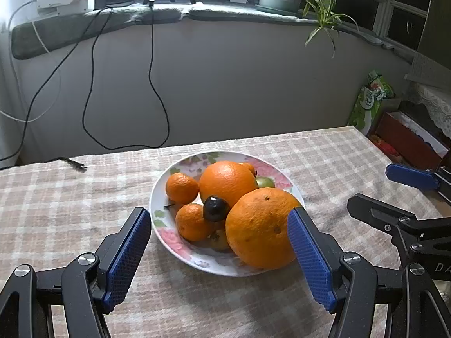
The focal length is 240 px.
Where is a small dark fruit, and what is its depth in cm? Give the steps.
Position in the image: (216, 208)
Edges: (216, 196), (216, 222)
Size in the image = 222 − 196 = 26 px
Physical size ≈ 2.4 cm
Distance = focal length × physical size ÷ size in the image = 240 × 2.4 ÷ 26 = 22.2 cm
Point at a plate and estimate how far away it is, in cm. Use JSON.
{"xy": [196, 256], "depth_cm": 21.5}
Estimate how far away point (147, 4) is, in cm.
48.4
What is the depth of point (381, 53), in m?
0.769
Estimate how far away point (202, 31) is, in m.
0.531
